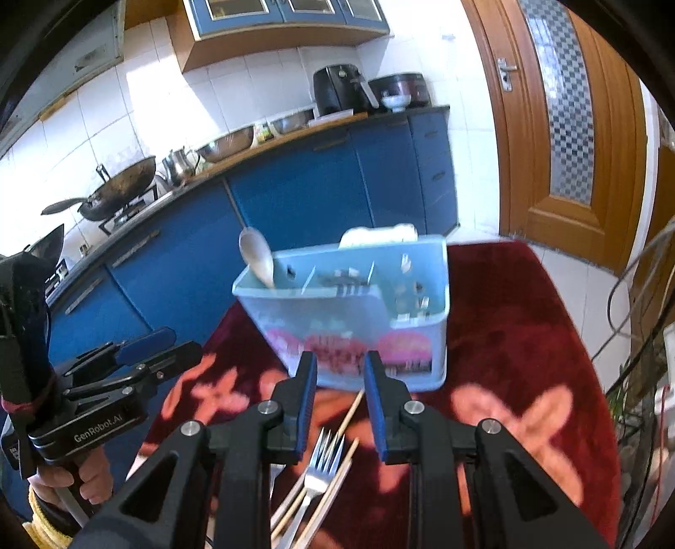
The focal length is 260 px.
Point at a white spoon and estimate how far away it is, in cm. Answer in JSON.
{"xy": [254, 248], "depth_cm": 25.4}
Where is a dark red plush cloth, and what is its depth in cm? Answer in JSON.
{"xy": [519, 365], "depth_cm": 22.8}
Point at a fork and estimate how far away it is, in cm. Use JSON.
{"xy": [324, 460], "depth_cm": 20.7}
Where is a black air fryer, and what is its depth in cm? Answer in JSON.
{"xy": [341, 86], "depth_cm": 87.2}
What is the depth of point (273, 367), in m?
0.330
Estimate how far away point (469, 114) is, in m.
1.016
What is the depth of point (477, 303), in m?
0.318
